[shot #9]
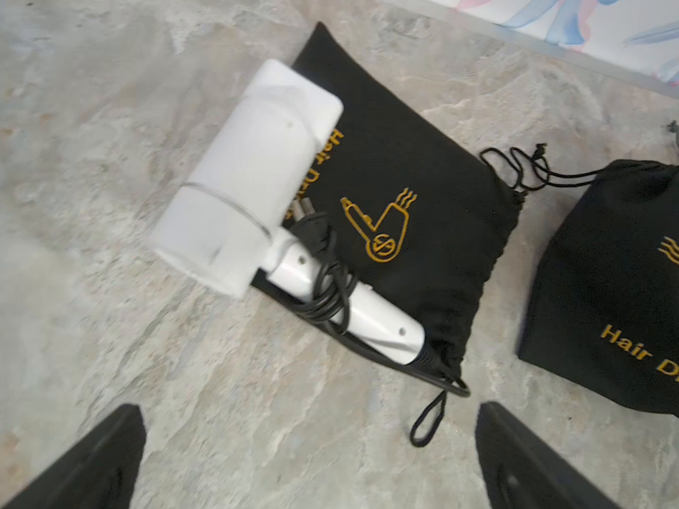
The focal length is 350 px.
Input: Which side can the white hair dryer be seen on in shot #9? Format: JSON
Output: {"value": "left"}
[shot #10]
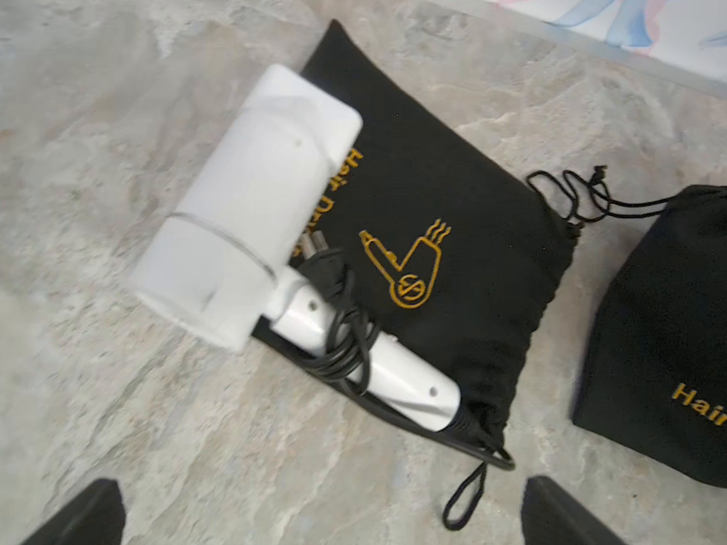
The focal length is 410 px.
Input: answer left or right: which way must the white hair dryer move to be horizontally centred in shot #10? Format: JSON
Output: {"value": "right"}
